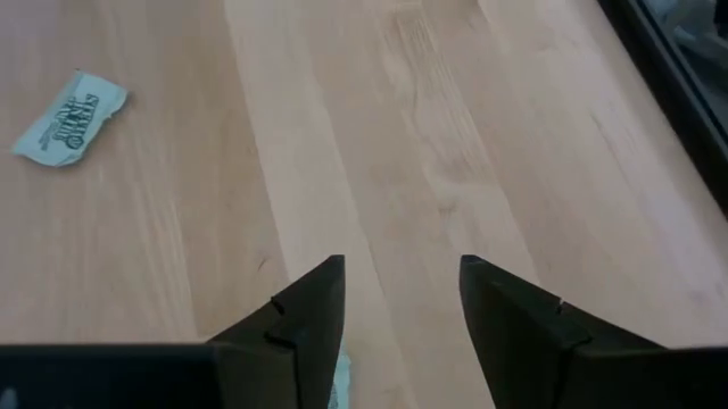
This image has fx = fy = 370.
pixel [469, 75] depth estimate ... 259 millimeters
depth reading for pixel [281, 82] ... 231 millimeters
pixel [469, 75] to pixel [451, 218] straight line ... 109 millimeters
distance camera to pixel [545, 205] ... 236 millimeters
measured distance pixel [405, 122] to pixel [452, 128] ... 32 millimeters
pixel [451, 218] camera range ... 220 millimeters
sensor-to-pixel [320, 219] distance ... 206 millimeters
